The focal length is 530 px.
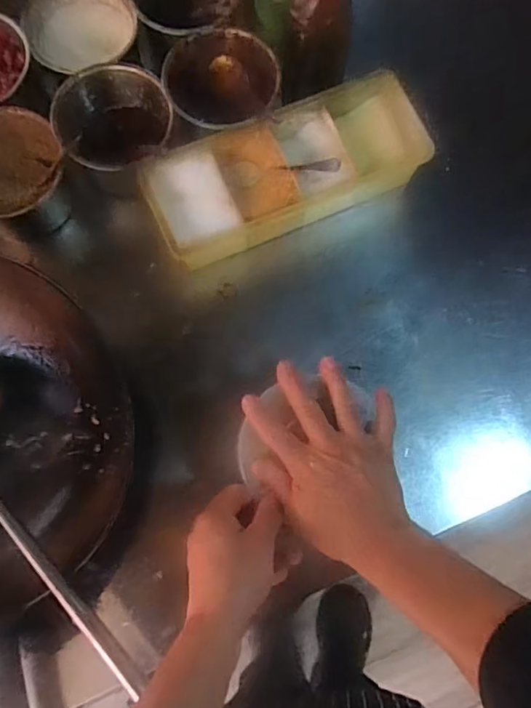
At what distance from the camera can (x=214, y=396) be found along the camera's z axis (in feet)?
1.974

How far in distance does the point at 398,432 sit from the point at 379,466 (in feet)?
0.436

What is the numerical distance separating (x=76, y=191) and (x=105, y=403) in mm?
285

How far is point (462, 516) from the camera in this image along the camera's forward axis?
57.6 centimetres

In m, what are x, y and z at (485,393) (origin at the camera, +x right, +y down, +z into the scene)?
(0.251, 0.045, 0.608)

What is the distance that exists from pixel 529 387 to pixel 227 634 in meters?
0.429

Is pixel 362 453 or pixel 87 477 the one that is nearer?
pixel 362 453

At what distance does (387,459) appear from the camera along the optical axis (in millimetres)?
485

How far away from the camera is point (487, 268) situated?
2.112 feet

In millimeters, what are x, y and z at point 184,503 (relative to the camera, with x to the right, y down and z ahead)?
(-89, 164, 582)

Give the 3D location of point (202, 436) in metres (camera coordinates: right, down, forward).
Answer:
(-0.070, 0.092, 0.596)

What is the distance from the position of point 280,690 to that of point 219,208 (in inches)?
31.06

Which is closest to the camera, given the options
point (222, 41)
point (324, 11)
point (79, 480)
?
point (324, 11)

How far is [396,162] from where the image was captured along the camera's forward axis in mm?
608

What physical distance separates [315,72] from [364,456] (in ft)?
1.349

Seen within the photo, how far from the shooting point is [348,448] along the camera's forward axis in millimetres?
464

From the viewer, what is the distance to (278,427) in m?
0.493

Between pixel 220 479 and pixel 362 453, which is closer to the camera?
pixel 362 453

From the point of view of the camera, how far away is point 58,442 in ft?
1.873

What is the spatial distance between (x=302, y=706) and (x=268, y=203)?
28.28 inches

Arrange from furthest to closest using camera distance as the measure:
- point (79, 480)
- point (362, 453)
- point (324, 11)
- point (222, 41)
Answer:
point (222, 41)
point (79, 480)
point (324, 11)
point (362, 453)

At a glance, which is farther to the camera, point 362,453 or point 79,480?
point 79,480

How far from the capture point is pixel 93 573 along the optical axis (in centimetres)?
54.8
